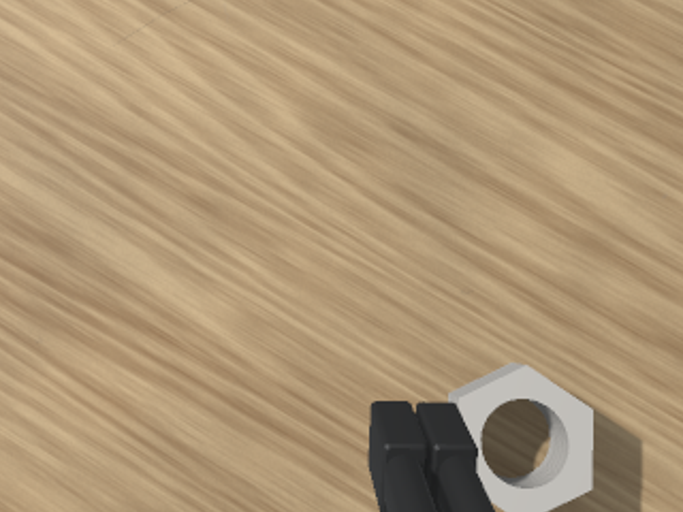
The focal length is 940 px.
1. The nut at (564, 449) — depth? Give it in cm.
24.3 cm
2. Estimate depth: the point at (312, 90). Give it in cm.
26.0 cm
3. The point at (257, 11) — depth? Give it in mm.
261 mm
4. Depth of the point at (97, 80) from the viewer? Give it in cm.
25.7 cm
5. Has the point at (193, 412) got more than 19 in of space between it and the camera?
no
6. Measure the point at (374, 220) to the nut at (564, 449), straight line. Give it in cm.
7.3 cm
